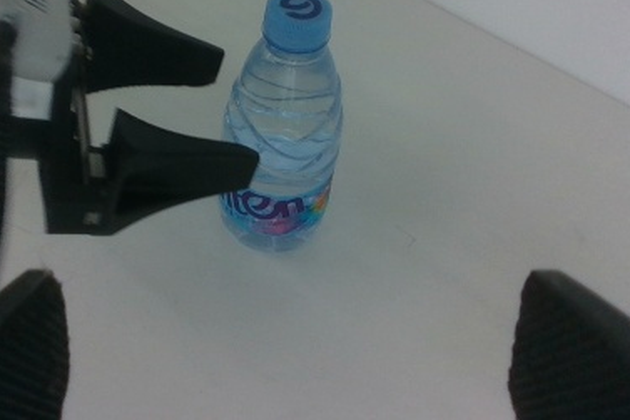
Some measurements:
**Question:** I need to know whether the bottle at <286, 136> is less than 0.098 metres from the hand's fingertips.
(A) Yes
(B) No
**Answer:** B

